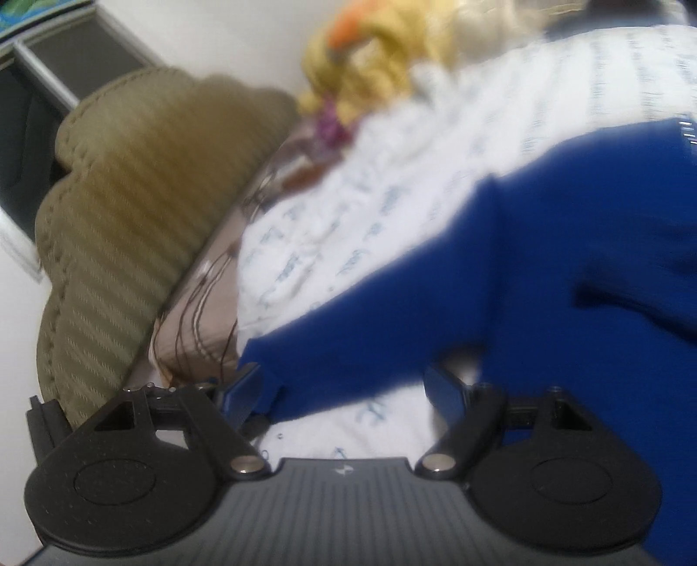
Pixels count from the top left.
**In this picture, how far from the camera is the green padded headboard at pixel [131, 209]?**
868 millimeters, roughly.

**From where this photo was taken, how far away is the spot at pixel [117, 342]?**
It's 762 millimeters away.

**which one is more distant the spot at pixel [437, 170] or the spot at pixel [309, 410]**
the spot at pixel [437, 170]

**Quick one: depth of the spot at pixel [209, 133]?**
1190 millimeters.

**How far is the spot at pixel [178, 261] from where the picture was taken?**
984 millimeters.

**Between the spot at pixel [209, 133] and the green padded headboard at pixel [131, 209], how far is it?**
Around 532 millimeters.

